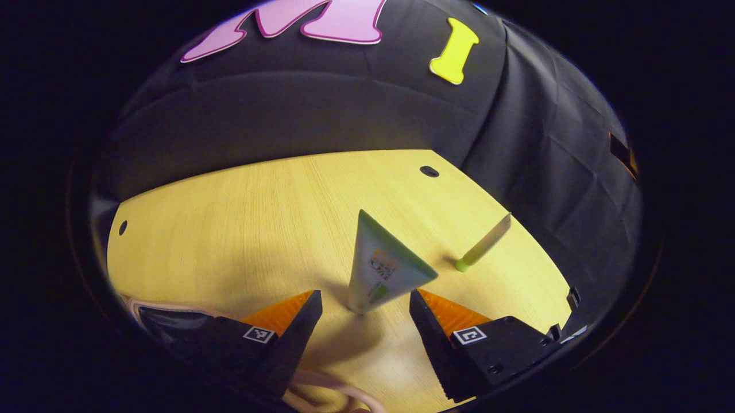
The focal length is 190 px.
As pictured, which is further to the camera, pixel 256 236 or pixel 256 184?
pixel 256 184

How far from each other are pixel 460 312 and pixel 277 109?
400 millimetres

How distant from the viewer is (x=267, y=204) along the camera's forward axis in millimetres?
274

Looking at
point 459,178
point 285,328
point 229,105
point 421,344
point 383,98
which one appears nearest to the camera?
point 285,328

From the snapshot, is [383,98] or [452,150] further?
[452,150]

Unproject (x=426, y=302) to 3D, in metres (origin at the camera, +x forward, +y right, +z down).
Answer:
(0.114, 0.044, 0.077)

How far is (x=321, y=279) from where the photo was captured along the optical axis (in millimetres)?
207

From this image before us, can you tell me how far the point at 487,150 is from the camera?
597mm

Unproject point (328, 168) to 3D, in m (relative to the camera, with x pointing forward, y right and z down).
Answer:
(0.372, -0.082, -0.100)

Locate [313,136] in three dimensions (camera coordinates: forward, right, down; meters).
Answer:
(0.350, -0.113, -0.177)

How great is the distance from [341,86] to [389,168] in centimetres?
23.5

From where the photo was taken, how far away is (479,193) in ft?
1.502

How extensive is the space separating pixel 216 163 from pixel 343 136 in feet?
0.966

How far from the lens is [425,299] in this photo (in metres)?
0.119

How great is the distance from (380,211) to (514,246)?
1.132 ft

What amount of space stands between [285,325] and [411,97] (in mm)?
487

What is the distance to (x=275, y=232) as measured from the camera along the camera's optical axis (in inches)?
9.52

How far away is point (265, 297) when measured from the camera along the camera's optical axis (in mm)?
170

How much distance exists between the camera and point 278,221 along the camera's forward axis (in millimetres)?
256

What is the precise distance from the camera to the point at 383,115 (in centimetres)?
36.9

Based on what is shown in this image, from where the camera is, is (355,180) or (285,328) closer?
(285,328)

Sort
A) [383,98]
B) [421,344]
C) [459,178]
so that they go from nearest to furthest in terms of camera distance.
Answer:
[421,344]
[383,98]
[459,178]

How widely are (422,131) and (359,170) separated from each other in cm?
24.5
